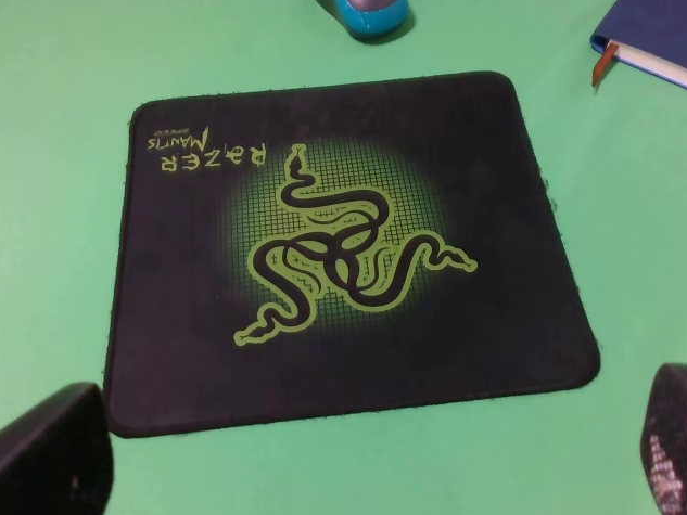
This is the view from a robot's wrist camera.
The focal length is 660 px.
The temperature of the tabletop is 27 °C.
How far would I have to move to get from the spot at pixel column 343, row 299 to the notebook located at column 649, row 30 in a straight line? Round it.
From the spot at pixel column 343, row 299 to the notebook located at column 649, row 30 it is 0.29 metres.

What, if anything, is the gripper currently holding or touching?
Nothing

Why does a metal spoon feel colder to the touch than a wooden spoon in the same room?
Metal conducts heat away from the hand more quickly than wood does.

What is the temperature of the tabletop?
27 °C

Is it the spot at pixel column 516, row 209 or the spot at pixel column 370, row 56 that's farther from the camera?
For the spot at pixel column 516, row 209 versus the spot at pixel column 370, row 56, the deeper object is the spot at pixel column 370, row 56.

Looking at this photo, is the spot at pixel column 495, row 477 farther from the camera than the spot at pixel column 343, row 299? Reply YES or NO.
NO.

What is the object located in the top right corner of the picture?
A dark blue book or notebook

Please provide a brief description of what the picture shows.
A black Razer mouse pad with a green logo of three intertwined snakes lies on a green surface, with other items partly visible at the edges.

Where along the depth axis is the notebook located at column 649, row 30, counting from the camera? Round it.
The depth of the notebook located at column 649, row 30 is 0.46 metres.

